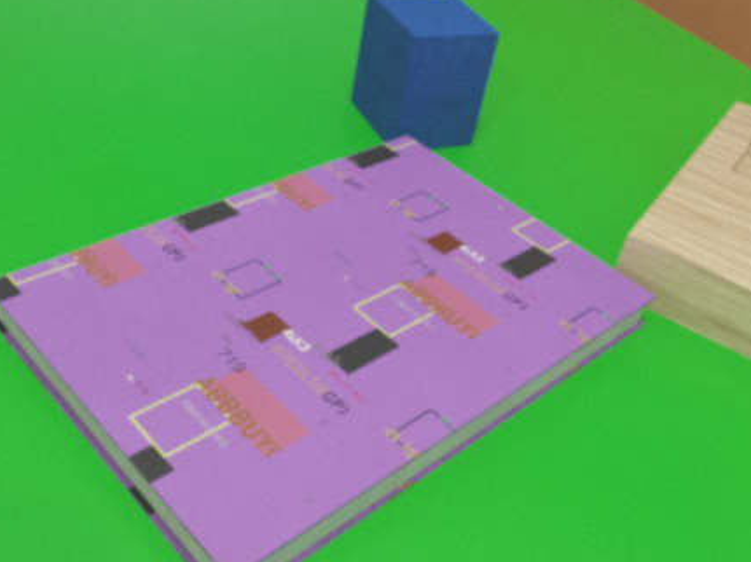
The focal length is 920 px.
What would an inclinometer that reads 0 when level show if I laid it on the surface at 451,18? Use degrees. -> 0°
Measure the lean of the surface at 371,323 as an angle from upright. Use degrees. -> 90°
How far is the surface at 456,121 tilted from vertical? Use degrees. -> 0°
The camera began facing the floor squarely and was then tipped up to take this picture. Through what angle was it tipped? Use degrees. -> 52°
